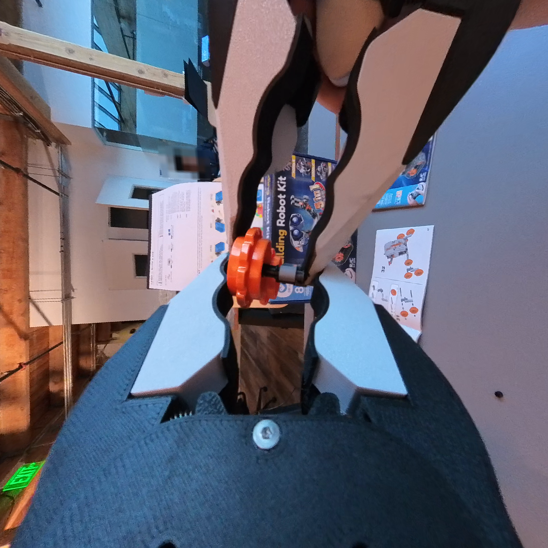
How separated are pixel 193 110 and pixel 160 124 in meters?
0.581

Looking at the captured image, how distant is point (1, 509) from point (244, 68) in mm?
4544

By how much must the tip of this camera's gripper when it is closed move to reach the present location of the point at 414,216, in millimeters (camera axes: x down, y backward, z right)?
(-91, -265, 256)

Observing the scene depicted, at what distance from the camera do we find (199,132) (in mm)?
3857

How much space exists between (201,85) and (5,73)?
2.432m

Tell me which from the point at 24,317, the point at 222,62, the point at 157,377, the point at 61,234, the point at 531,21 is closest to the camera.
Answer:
the point at 157,377

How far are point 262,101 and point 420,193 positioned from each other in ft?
1.363

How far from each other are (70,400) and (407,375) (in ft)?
17.269

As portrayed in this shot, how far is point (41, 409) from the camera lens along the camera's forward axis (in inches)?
156.72

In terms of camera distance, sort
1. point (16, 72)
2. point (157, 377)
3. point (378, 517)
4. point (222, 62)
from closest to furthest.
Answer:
point (378, 517) < point (157, 377) < point (222, 62) < point (16, 72)

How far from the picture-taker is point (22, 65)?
311.4 centimetres

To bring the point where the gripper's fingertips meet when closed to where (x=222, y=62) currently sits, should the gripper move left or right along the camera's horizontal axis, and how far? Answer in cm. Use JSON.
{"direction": "left", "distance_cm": 1.9}

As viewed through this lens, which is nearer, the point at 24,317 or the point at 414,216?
the point at 414,216

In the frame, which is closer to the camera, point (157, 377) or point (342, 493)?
point (342, 493)

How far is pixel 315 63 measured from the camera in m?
0.108

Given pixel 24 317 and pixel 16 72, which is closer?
pixel 16 72

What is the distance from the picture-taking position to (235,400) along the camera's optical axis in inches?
108.36

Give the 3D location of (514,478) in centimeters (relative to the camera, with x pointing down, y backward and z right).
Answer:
(25.7, -28.9, 30.2)

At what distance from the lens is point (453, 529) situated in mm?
38

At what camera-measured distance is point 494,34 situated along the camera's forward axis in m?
0.068

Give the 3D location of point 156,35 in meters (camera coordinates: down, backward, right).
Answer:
(-3.811, -3.679, -1.875)

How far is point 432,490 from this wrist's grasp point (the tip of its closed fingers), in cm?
12.6

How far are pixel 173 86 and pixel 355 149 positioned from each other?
3432 millimetres

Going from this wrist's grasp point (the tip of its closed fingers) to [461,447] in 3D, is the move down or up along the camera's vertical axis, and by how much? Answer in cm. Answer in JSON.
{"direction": "down", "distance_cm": 5.3}

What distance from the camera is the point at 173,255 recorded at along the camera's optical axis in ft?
2.012

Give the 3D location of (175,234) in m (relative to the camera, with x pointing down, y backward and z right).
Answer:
(-0.106, -0.610, -0.260)

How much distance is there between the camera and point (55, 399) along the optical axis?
14.037ft
